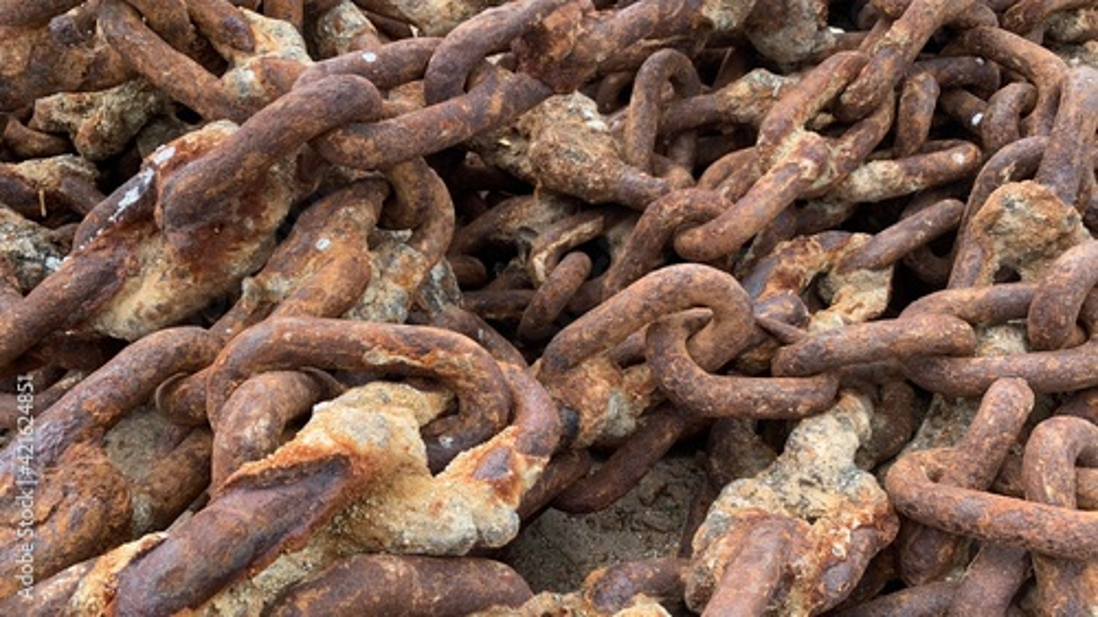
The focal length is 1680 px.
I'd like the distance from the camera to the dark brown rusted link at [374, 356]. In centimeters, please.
Close to 83.8cm.
